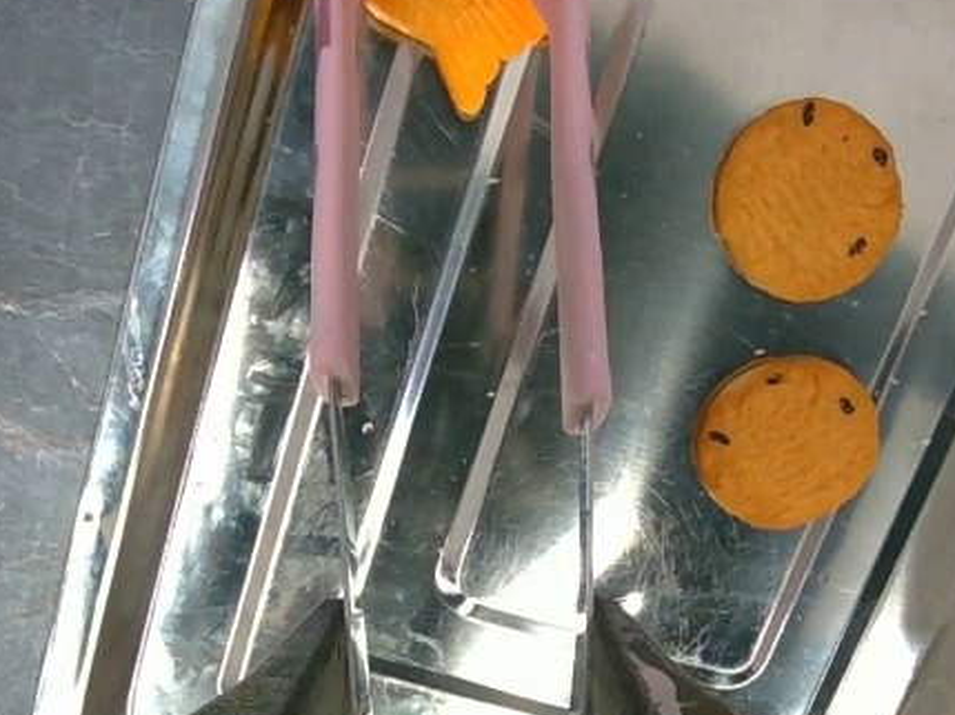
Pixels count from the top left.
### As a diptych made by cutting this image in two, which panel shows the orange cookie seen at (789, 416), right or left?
Right.

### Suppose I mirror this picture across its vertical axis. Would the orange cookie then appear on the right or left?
Left.

